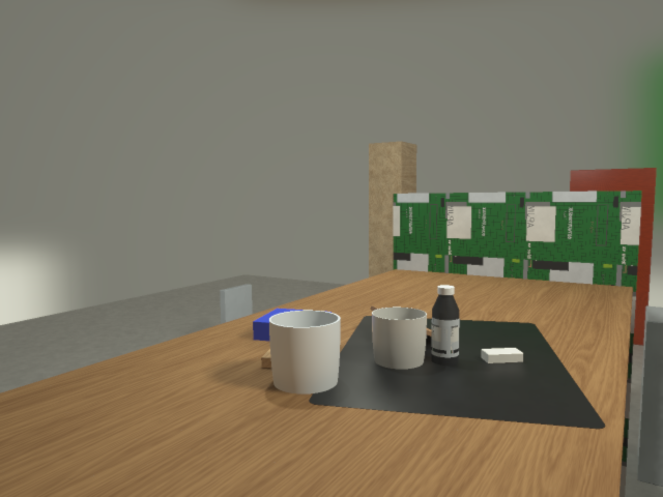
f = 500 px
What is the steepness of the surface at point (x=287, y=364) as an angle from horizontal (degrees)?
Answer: 87
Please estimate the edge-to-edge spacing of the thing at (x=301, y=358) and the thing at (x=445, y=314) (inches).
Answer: 7.6
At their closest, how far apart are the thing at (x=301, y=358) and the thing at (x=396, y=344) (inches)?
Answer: 3.5
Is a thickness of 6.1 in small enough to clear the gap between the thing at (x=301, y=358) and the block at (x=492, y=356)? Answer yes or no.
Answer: yes
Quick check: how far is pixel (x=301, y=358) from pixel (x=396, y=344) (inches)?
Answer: 7.8
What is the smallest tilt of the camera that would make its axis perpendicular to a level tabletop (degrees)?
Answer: 84
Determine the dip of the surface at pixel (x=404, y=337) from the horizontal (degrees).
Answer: 89
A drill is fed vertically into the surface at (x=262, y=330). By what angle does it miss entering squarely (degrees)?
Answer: 90
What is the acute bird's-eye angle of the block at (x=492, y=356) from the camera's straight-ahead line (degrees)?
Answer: 85
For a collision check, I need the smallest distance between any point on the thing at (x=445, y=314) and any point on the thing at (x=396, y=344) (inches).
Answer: 0.4
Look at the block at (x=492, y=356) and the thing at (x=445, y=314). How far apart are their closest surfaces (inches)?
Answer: 1.9
